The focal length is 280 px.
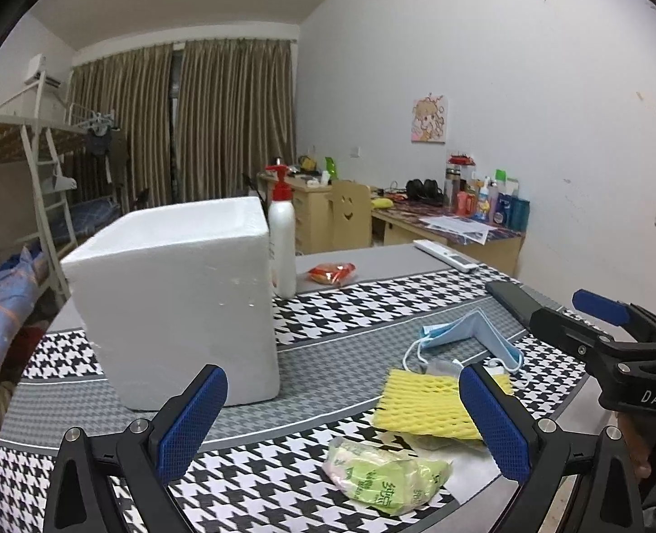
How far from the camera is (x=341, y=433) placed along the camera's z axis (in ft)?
0.68

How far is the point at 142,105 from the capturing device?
8.452 ft

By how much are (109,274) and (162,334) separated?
0.205 ft

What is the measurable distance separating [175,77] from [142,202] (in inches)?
77.70

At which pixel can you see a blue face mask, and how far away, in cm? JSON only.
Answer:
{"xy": [474, 323], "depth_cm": 32.0}

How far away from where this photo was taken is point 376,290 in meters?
0.46

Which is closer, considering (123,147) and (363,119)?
(363,119)

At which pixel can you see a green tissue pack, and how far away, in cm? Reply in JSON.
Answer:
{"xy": [386, 474], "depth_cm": 14.9}

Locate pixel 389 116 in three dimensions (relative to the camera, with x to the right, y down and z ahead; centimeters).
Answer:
(43.2, -110.2, 179.5)

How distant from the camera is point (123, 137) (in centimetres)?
255.7

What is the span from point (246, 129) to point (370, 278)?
3.60m

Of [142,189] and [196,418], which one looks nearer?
[196,418]

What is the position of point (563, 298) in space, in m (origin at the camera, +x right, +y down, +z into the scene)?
(1.014, 0.121, 0.882)

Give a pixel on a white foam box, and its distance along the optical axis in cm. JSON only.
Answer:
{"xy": [177, 300], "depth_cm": 17.8}

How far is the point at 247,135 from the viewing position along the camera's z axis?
3.37m

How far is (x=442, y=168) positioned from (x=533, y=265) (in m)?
0.76

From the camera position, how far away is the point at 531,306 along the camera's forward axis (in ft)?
1.26

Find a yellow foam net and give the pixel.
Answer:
[431,403]

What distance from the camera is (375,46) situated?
173.1 centimetres

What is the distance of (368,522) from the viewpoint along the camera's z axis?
130 millimetres

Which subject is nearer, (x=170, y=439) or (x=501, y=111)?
(x=170, y=439)
